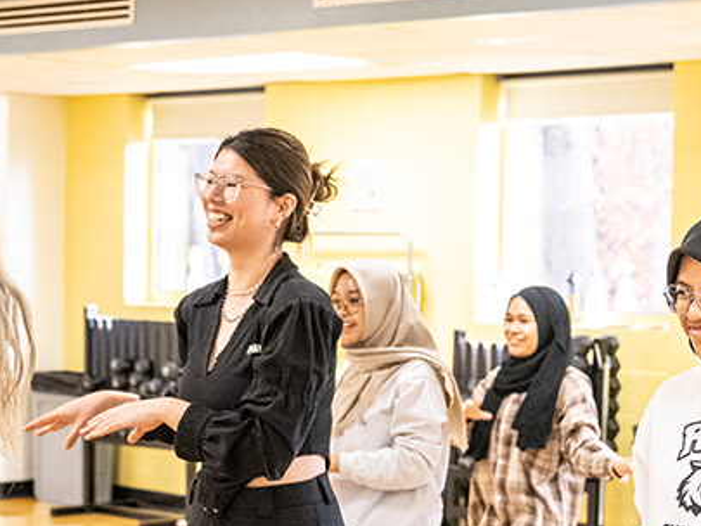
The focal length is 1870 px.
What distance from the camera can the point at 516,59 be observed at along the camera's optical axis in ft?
29.4

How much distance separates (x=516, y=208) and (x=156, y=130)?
2.85 meters

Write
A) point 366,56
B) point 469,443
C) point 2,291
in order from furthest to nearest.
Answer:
point 366,56, point 469,443, point 2,291

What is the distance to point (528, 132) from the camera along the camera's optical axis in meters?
9.82

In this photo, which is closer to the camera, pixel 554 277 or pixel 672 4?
pixel 672 4

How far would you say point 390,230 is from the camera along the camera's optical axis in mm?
10213

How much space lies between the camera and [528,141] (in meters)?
9.82

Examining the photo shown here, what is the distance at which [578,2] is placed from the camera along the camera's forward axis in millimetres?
6865

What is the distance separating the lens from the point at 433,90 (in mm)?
9997

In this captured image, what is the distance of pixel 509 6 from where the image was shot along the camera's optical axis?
7.05 meters

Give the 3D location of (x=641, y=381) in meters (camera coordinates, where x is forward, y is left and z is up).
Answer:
(9.10, -1.43, -0.58)

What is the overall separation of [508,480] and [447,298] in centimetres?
417

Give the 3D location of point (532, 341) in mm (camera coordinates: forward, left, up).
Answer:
(5869, -572, -247)

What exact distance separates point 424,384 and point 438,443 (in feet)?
0.50

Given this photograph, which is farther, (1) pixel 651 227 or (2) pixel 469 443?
(1) pixel 651 227

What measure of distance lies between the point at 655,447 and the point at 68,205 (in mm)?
9656

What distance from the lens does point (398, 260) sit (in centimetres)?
1020

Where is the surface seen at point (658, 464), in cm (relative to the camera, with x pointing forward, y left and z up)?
(283, -47, -31)

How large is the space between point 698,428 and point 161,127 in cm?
917

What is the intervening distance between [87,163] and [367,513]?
764 centimetres

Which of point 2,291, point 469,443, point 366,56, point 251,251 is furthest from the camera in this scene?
point 366,56

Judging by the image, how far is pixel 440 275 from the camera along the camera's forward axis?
10.00 metres

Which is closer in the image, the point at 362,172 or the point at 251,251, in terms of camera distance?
the point at 251,251
